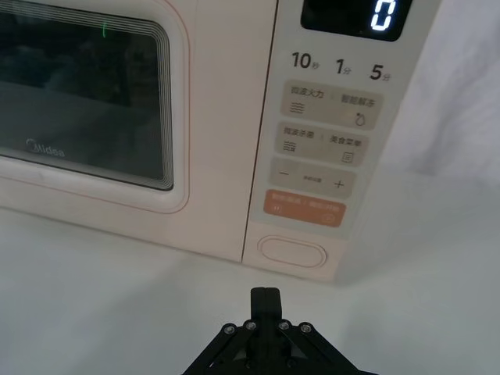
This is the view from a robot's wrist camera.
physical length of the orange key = 2.3 inches.
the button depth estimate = 10.1 inches.
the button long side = 2.2 inches.
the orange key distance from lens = 9.1 inches.
